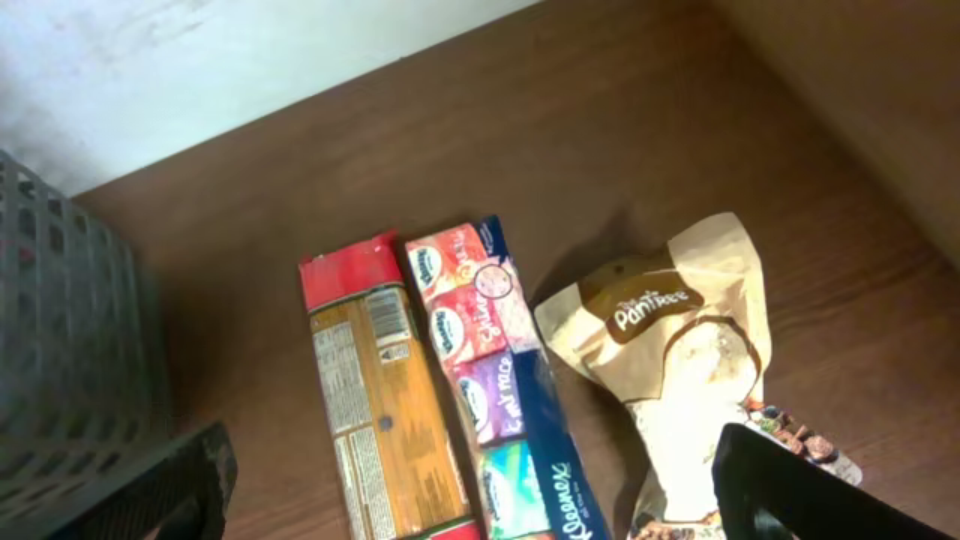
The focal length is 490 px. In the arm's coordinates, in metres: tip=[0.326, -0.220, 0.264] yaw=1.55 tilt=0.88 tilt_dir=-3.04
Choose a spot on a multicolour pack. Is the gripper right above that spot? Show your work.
Multicolour pack: at (534, 489)
Where the gripper would land: (531, 479)
Offset right in the image ~ 0.002 m
Offset up in the image ~ -0.005 m
Image right, in the arm's axes = (cos(yaw), sin(yaw)) = (cos(1.55), sin(1.55)) = (0.021, 1.000)
Image up, in the arm's axes = (-sin(yaw), cos(yaw)) = (-1.000, 0.021)
Move = offset right * image right + offset up * image up = 0.002 * (0.021, 1.000) + (-0.005) * (-1.000, 0.021) = (0.005, 0.002) m
Target = tip + move = (0.326, -0.220) + (0.005, 0.002) = (0.331, -0.218) m
Length of the move = sqrt(0.005**2 + 0.002**2) = 0.005 m
Lined up (within 0.02 m)? 0.005 < 0.02, so yes
